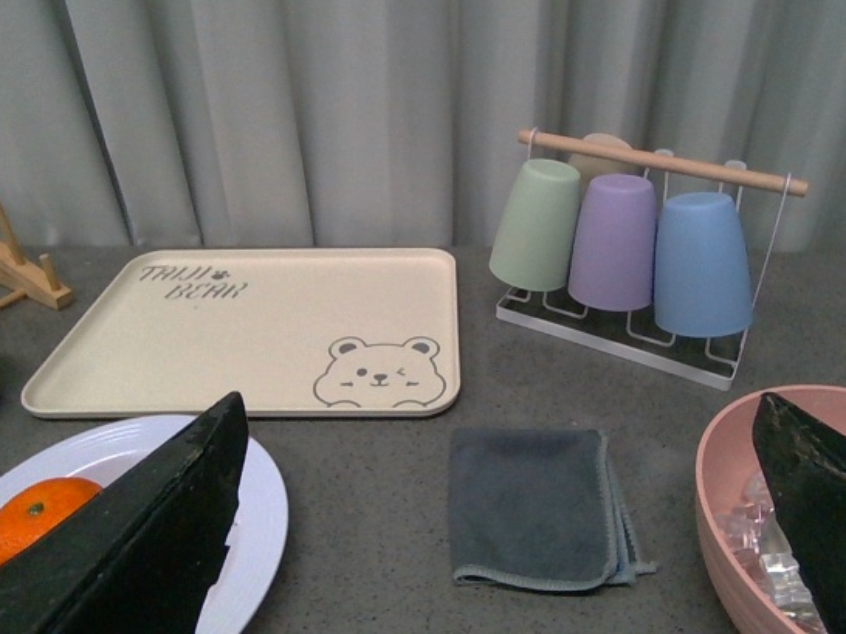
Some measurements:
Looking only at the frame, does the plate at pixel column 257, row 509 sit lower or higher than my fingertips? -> Lower.
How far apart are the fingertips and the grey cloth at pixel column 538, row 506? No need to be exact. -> 37 cm.
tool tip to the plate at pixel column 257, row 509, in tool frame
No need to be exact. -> Left by 13 cm; down by 27 cm; forward by 19 cm.
